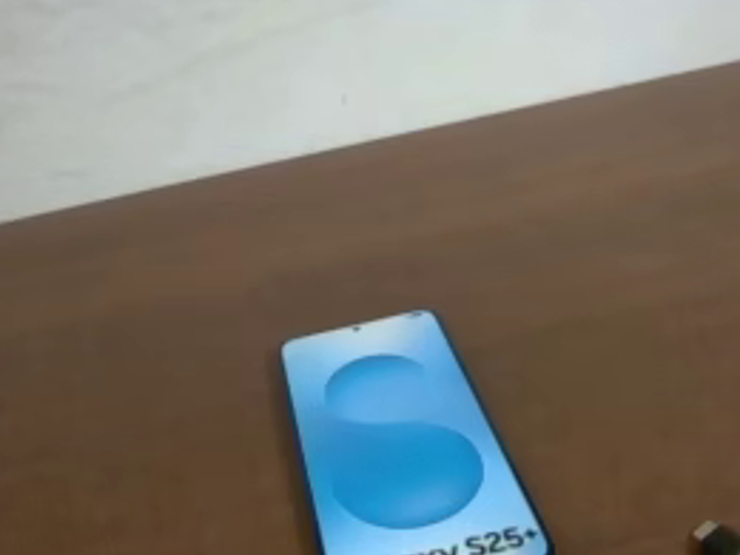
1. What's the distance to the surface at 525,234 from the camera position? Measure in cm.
Approximately 50.1 cm.
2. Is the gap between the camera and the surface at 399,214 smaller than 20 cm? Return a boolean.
false
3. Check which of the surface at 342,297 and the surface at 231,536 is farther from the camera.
The surface at 342,297 is farther.
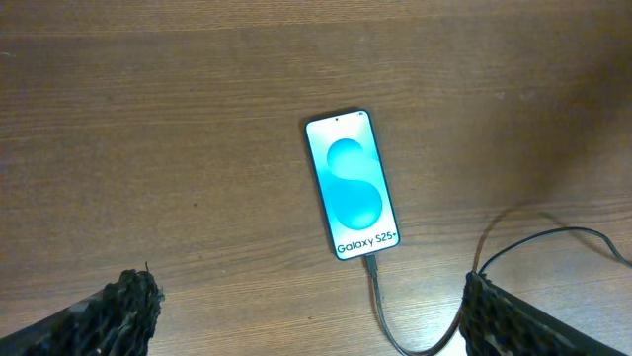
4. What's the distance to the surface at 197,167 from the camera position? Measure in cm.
Approximately 34.8 cm.
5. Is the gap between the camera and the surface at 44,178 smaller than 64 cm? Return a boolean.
true
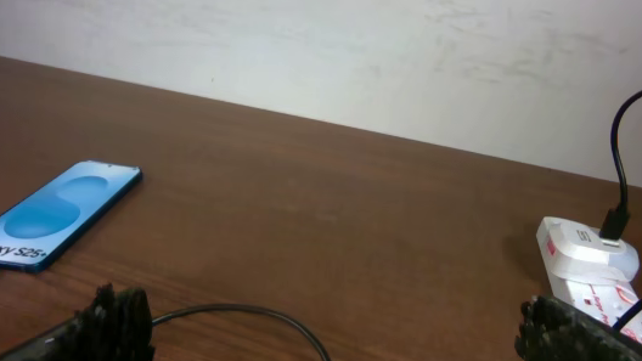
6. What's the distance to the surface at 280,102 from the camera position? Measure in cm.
Approximately 64.7 cm.
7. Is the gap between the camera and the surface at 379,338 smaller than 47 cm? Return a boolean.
true
